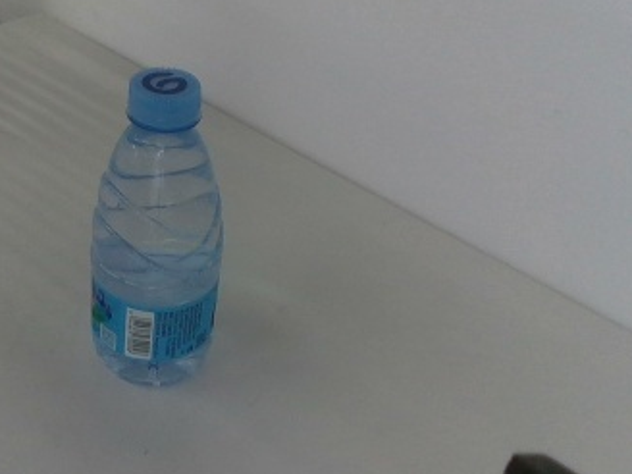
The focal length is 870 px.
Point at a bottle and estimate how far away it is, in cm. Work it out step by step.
Pixel: (158, 234)
Edges: (93, 227), (220, 227)
Size in the image = 220 - 93 = 127 px
True size ≈ 6.1 cm
Depth = focal length × true size / size in the image = 870 × 6.1 / 127 = 41.8 cm
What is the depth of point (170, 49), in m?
0.705
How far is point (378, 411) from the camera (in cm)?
46.3
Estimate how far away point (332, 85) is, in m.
0.607
